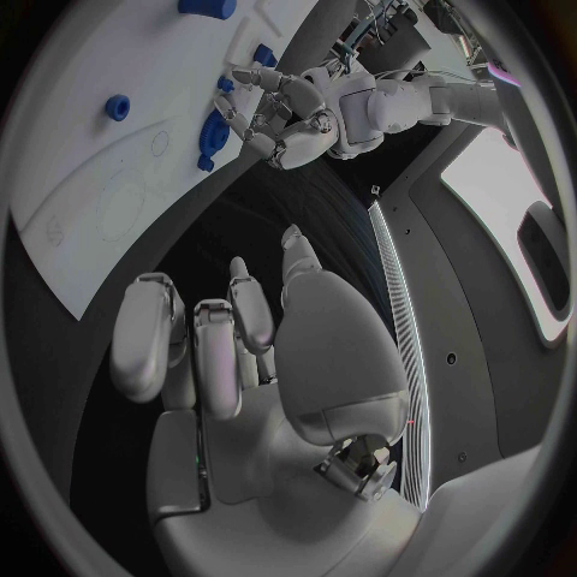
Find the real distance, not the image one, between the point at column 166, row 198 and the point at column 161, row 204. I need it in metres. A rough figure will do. 0.01
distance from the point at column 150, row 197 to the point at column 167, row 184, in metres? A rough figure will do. 0.03
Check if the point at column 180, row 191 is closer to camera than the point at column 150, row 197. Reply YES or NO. NO
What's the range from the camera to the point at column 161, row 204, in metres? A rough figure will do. 0.17
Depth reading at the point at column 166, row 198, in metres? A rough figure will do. 0.17
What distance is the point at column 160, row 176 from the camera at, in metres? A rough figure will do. 0.14
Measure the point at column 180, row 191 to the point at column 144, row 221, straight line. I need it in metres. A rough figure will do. 0.07
